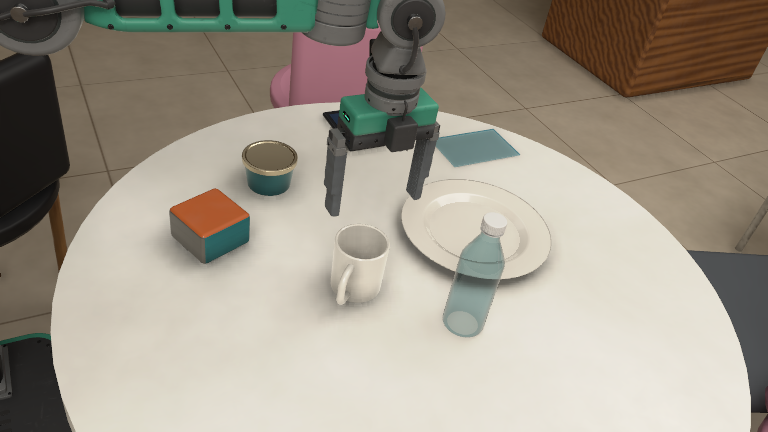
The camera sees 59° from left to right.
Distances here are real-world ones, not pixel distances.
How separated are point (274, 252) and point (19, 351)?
2.372 ft

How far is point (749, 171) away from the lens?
2926 mm

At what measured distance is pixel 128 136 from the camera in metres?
2.479

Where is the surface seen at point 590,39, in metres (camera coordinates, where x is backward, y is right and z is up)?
(-3.417, 1.047, 0.895)

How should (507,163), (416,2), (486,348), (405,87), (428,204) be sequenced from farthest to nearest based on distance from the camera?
(507,163) → (428,204) → (486,348) → (405,87) → (416,2)

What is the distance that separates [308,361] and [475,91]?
2.424 metres

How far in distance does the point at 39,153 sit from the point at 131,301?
2.126 feet

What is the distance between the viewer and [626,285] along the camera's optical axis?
1115 mm

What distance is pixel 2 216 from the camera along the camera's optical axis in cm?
139.5

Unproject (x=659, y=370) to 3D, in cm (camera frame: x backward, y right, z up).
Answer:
(-98.0, 40.1, -22.5)

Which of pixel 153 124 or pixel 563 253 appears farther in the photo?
pixel 153 124

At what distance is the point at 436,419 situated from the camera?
33.93 inches

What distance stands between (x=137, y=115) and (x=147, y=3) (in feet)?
6.793

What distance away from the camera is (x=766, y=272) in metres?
1.573

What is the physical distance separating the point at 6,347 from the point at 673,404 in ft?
4.188

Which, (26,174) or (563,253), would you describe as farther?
(26,174)

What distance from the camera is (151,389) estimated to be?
83.7cm

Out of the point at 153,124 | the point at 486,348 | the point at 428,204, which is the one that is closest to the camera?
the point at 486,348

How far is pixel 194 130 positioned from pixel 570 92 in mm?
1793

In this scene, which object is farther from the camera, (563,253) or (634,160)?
(634,160)

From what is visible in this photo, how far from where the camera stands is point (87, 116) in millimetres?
2541

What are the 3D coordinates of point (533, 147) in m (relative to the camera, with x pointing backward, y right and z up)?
(-1.412, 0.313, 0.144)

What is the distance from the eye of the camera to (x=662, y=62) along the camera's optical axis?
10.646 feet
